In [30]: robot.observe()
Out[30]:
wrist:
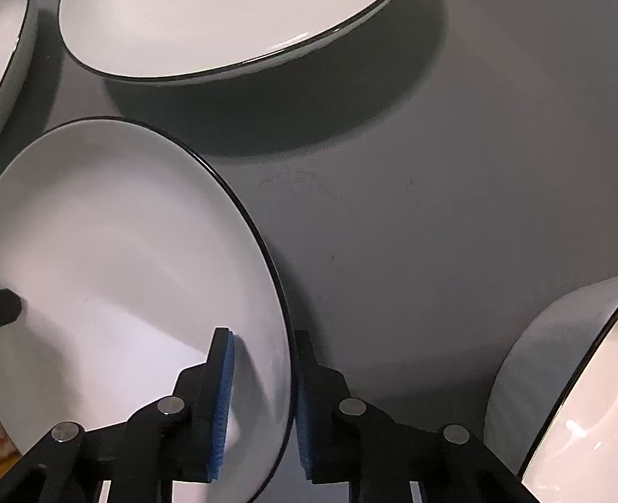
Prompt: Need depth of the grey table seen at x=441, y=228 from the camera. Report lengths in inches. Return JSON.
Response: {"estimate_in": 5.1}

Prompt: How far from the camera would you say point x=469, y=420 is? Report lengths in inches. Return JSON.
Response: {"estimate_in": 5.0}

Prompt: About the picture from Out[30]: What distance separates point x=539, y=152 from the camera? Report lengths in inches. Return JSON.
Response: {"estimate_in": 4.9}

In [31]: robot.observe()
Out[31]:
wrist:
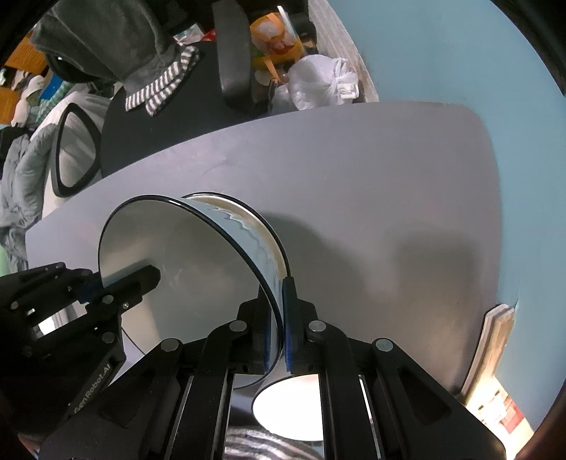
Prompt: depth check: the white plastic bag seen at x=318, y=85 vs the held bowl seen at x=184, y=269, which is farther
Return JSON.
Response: {"estimate": "white plastic bag"}

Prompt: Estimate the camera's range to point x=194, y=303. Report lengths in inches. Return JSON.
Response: {"estimate_in": 5.5}

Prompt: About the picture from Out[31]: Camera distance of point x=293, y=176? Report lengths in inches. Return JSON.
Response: {"estimate_in": 6.7}

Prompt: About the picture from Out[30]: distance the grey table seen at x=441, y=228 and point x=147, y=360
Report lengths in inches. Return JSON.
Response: {"estimate_in": 5.1}

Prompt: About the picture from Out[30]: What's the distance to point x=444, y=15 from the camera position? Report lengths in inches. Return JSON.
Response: {"estimate_in": 5.0}

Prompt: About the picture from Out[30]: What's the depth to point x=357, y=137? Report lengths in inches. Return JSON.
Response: {"estimate_in": 5.2}

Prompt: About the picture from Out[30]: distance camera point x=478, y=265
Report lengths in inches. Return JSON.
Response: {"estimate_in": 5.0}

